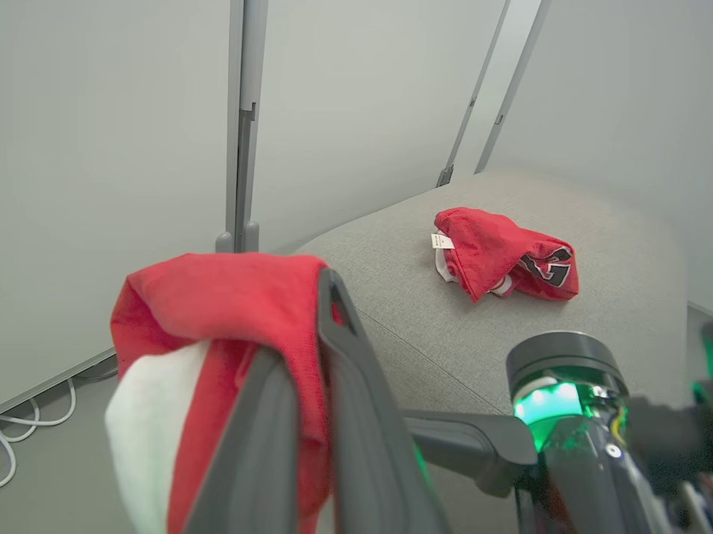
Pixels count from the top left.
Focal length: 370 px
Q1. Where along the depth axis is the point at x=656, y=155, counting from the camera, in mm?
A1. 1115 mm

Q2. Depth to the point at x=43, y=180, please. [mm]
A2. 425 mm

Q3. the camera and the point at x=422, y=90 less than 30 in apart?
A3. No

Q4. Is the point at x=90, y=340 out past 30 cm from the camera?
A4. Yes

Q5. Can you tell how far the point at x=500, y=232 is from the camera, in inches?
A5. 18.4 in

